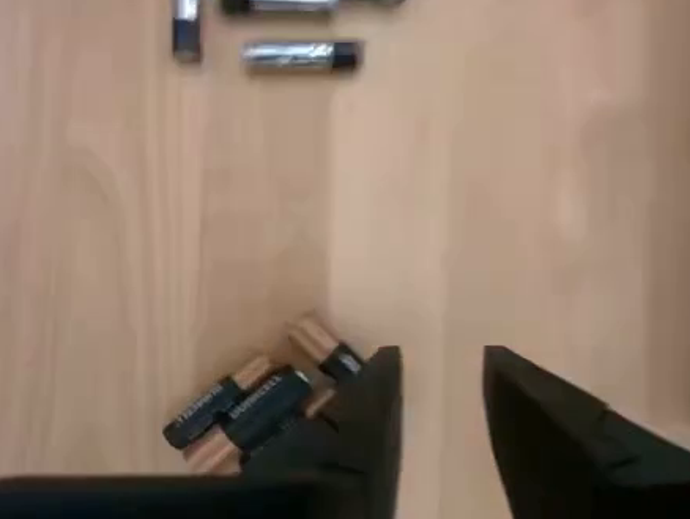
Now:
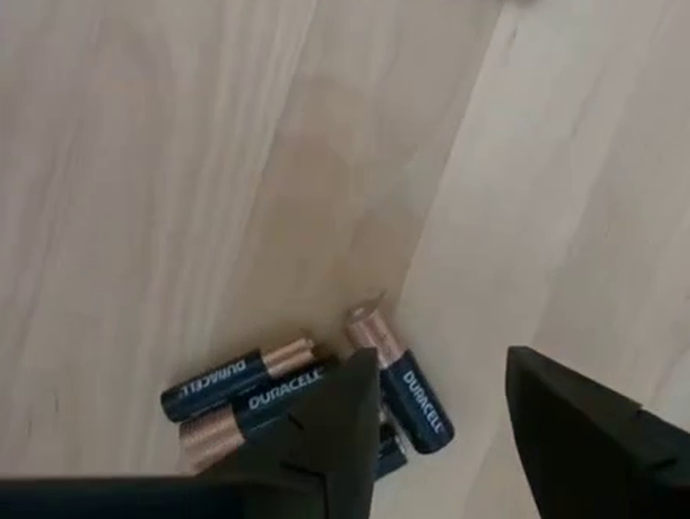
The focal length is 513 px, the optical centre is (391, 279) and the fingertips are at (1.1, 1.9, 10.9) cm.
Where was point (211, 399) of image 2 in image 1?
[202, 421]
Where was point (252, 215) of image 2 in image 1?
[198, 276]
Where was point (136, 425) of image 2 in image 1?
[147, 460]
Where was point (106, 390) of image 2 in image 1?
[119, 439]
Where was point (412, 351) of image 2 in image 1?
[345, 340]
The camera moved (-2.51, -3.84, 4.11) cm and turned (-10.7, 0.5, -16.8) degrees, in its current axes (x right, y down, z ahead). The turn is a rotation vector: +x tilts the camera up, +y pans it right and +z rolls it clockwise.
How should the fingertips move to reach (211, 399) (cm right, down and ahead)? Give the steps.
In image 1: (202, 421)
Lens distortion: small
Without the rotation = (202, 421) rotated by (10.7, -0.5, 16.8) degrees = (183, 264)
Shift in y = 264 − 399 = -135 px
Pixels from centre = 264 − 279 = -15 px
Depth = (focal length × move down − pixels from centre × move ahead) / shift = (513 × (-3.84) − (-15) × 4.11) / (-135) = (-1969.92 − (-61.65)) / (-135) = -1908.27 / (-135) = 14.1 cm
Right of the camera = (x − centre x) × depth / focal length = (211 − 391) × 14.1 / 513 = -4.9 cm
Down from the camera = (y − centre y) × depth / focal length = (399 − 279) × 14.1 / 513 = 3.3 cm
Offset = (right, down, depth) − fingertips = (-4.9, 3.3, 14.1) − (1.1, 1.9, 10.9) = (-6.0, 1.4, 3.2) cm
Would the fingertips close on that exact spot? no
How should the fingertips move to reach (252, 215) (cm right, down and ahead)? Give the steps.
In image 1: (198, 276)
Lens distortion: small
Without the rotation = (198, 276) rotated by (10.7, -0.5, 16.8) degrees = (211, 121)
Shift in y = 121 − 215 = -94 px
Pixels from centre = 121 − 279 = -158 px
Depth = (focal length × move down − pixels from centre × move ahead) / shift = (513 × (-3.84) − (-158) × 4.11) / (-94) = (-1969.92 − (-649.38)) / (-94) = -1320.54 / (-94) = 14.0 cm
Right of the camera = (x − centre x) × depth / focal length = (252 − 391) × 14.0 / 513 = -3.8 cm
Down from the camera = (y − centre y) × depth / focal length = (215 − 279) × 14.0 / 513 = -1.7 cm
Offset = (right, down, depth) − fingertips = (-3.8, -1.7, 14.0) − (1.1, 1.9, 10.9) = (-4.9, -3.6, 3.1) cm
Would the fingertips close on that exact spot? no
